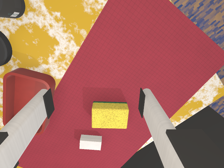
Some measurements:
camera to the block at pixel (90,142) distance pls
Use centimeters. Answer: 39.7 centimeters
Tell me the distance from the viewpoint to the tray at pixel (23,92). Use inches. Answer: 14.0 inches
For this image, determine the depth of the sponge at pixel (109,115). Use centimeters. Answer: 34.7 centimeters
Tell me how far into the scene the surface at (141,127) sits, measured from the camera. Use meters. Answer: 0.414 meters
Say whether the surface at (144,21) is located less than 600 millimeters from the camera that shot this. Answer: yes
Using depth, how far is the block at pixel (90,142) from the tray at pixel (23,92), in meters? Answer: 0.226 meters
